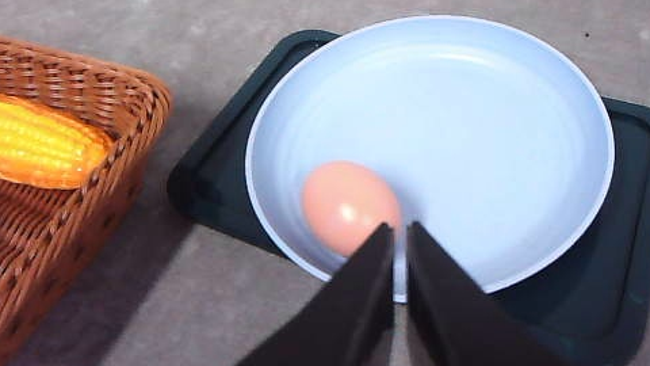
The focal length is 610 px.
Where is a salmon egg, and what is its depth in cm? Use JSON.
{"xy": [348, 199], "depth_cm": 29.6}
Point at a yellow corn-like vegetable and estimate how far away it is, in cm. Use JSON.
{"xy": [11, 138], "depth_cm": 33.0}
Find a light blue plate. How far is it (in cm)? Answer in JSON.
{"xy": [484, 128], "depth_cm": 36.3}
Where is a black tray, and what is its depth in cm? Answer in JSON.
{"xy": [585, 305], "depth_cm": 28.9}
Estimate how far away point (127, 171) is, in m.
0.305
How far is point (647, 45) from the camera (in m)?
0.415
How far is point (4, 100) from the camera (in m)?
0.347
